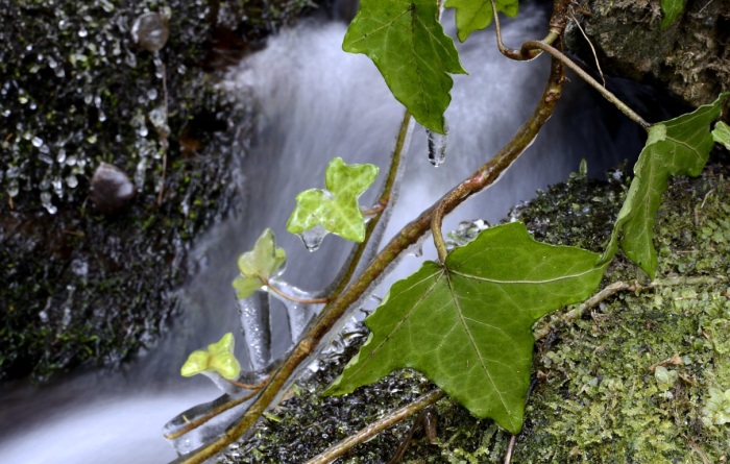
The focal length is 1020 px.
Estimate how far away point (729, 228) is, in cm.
29.9
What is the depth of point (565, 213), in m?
0.322
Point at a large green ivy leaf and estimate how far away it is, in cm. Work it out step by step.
Position in the image: (473, 320)
Endpoints: (334, 393), (594, 253)
Span in pixels = sqrt((594 - 334)**2 + (393 - 253)**2) = 295 px
True span ~ 7.2 cm
Depth = focal length * true span / span in pixels = 1020 * 7.2 / 295 = 24.9 cm
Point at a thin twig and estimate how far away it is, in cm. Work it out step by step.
Position in the image: (626, 288)
Endpoints: (534, 334), (726, 277)
Span in pixels = sqrt((726 - 534)**2 + (334 - 277)**2) = 200 px
True span ~ 5.6 cm
Depth = focal length * true span / span in pixels = 1020 * 5.6 / 200 = 28.6 cm
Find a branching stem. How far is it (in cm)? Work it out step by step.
Position in the image: (589, 81)
Endpoints: (528, 41), (649, 126)
Span in pixels = sqrt((649 - 528)**2 + (126 - 41)**2) = 148 px
True span ~ 3.8 cm
Depth = focal length * true span / span in pixels = 1020 * 3.8 / 148 = 26.2 cm
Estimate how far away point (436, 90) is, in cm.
27.2
